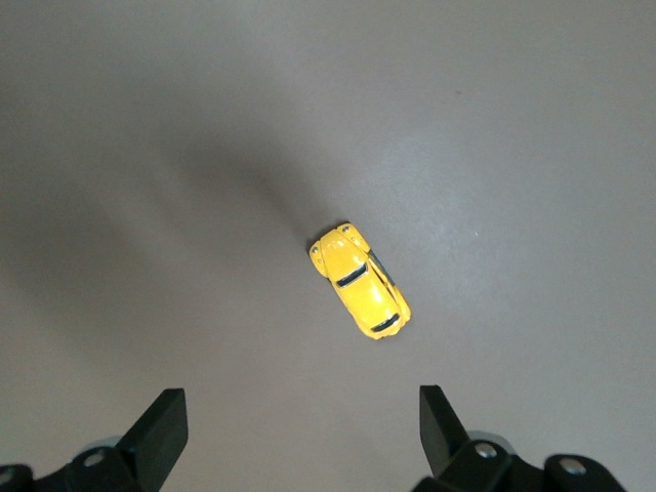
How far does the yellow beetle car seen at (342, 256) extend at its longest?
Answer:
10 centimetres.
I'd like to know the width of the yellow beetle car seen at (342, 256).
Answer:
4 centimetres.
